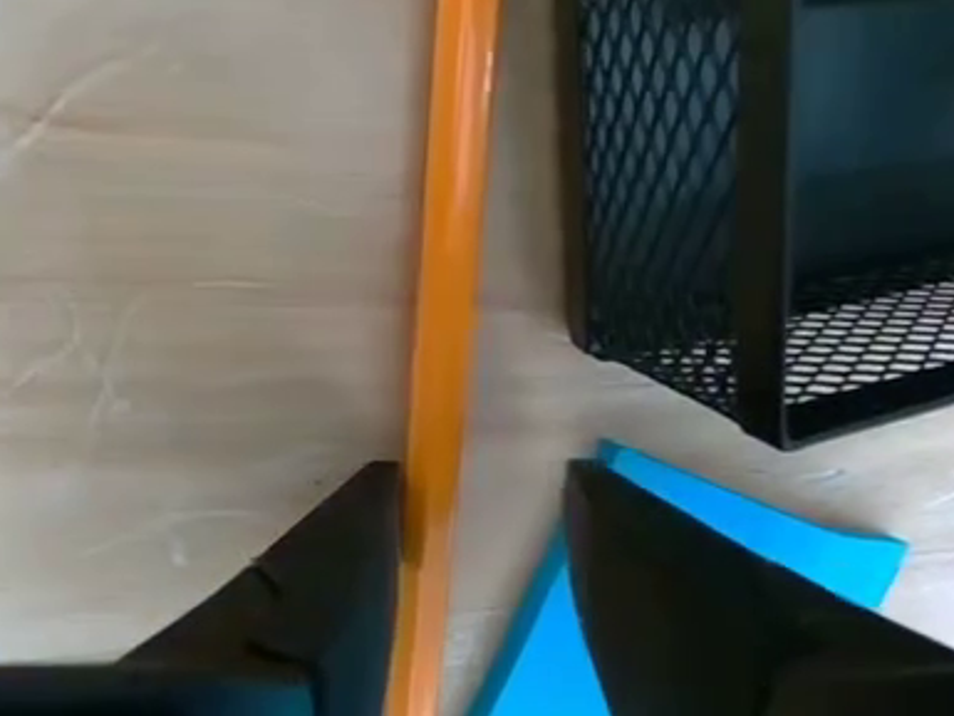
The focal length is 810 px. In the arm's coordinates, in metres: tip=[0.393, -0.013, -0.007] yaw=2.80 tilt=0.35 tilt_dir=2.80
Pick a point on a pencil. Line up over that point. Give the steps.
Pencil: pixel (447, 315)
Spot straight below the gripper: (469, 487)
Error right in the picture ≈ -0.006 m
Error up in the picture ≈ 0.026 m
Picture right, in the arm's axes = (cos(yaw), sin(yaw)) = (cos(2.80), sin(2.80)) = (-0.942, 0.335)
Picture up, in the arm's axes = (-sin(yaw), cos(yaw)) = (-0.335, -0.942)
Move = error right × picture right + error up × picture up = -0.006 × (-0.942, 0.335) + 0.026 × (-0.335, -0.942) = (-0.003, -0.027) m
Target = tip + move = (0.393, -0.013) + (-0.003, -0.027) = (0.390, -0.040) m
Length of the move = √((-0.003)² + (-0.027)²) = 0.027 m
Already lined up (within 0.02 m)? 0.027 ≥ 0.02, so no
